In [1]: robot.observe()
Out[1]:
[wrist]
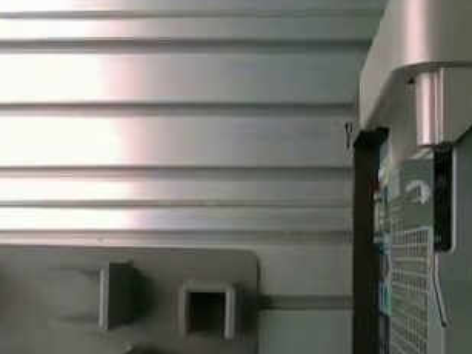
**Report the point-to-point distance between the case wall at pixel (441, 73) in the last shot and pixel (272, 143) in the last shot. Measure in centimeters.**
18.0 cm

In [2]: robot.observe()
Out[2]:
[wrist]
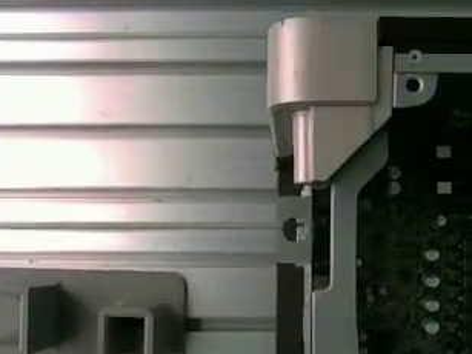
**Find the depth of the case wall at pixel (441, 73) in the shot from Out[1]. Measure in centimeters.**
21.1 cm

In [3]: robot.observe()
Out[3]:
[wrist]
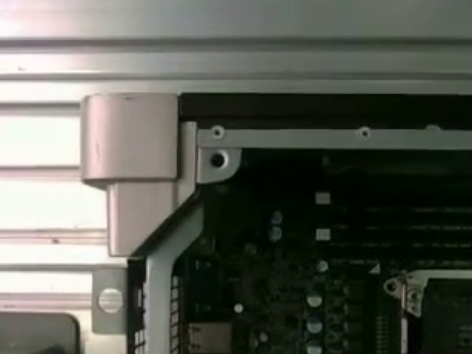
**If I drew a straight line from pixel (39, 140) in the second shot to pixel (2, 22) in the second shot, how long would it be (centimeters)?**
7.9 cm

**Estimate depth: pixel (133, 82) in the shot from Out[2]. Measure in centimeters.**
39.5 cm

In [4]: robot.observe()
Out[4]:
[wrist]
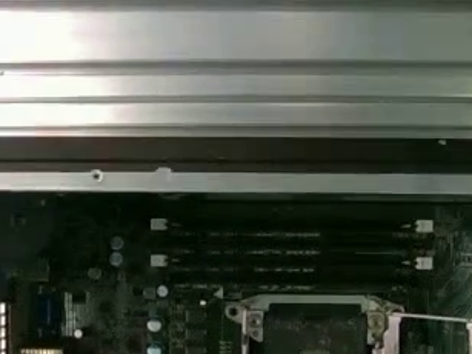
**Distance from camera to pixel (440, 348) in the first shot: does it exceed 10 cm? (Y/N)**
Y

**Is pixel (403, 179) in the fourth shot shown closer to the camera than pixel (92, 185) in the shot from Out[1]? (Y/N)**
Y

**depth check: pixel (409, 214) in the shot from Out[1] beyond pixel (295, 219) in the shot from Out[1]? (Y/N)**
N

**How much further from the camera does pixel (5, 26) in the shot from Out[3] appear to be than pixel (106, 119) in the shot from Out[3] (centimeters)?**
19.2 cm

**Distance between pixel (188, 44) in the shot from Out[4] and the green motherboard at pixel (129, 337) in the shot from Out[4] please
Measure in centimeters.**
18.2 cm

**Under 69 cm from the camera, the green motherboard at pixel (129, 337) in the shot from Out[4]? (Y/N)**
Y

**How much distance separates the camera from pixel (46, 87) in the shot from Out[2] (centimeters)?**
40.0 cm

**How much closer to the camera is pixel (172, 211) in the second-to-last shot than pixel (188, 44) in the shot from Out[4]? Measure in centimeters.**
18.1 cm

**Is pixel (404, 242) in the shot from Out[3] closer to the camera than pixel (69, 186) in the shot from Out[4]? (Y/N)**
N

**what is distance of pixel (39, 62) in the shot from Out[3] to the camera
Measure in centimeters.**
40.1 cm

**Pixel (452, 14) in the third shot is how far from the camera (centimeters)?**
38.2 cm

